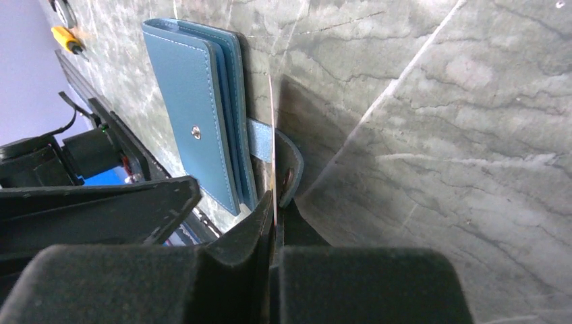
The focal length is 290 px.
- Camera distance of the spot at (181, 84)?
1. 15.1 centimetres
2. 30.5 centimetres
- 1.
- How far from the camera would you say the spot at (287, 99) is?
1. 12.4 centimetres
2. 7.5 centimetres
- 1.
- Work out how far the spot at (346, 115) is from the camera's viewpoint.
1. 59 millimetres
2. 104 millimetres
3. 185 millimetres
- 2.
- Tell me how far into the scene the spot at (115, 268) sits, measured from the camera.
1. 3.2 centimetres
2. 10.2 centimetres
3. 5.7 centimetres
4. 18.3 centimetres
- 1.
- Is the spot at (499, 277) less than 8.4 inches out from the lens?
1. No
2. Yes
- 2.
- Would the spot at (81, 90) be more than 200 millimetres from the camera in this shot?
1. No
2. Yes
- 2.
